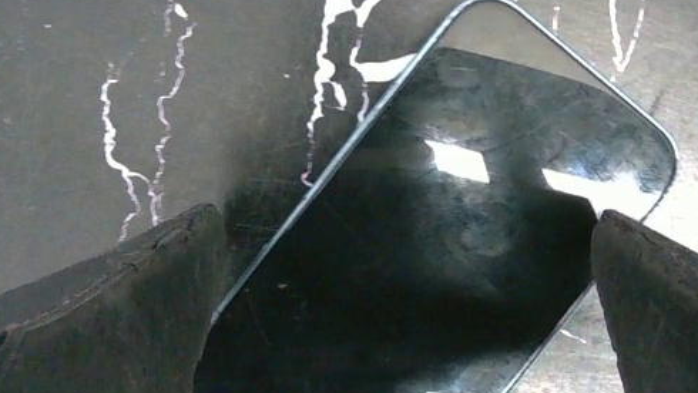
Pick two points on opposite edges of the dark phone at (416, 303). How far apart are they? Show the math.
True size ≈ 7.4 cm
Edge pixels: (300, 204), (515, 388)
Size in the image = √((515 − 300)² + (388 − 204)²) = 283 px
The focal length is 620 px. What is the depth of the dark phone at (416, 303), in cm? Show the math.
Distance from the camera = focal length × true size ÷ size in the image = 620 × 7.4 ÷ 283 = 16.2 cm
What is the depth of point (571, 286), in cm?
15.8
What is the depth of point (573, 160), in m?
0.16
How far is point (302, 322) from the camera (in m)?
0.16
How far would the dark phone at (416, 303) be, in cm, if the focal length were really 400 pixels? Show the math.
Distance from the camera = focal length × true size ÷ size in the image = 400 × 7.4 ÷ 283 = 10.5 cm
